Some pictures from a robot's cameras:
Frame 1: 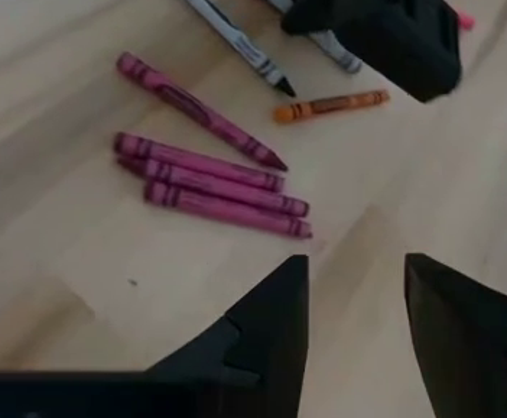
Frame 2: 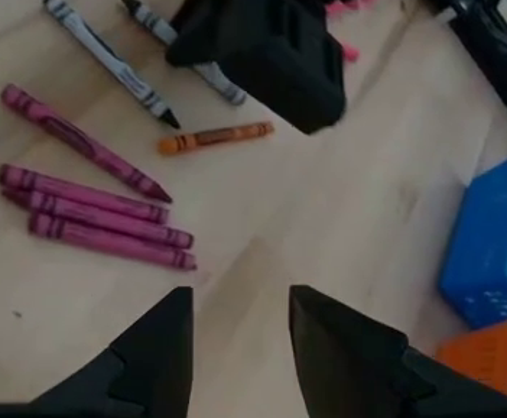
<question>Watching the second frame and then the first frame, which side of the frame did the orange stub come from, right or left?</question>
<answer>Left</answer>
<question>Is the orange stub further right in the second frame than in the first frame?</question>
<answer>No</answer>
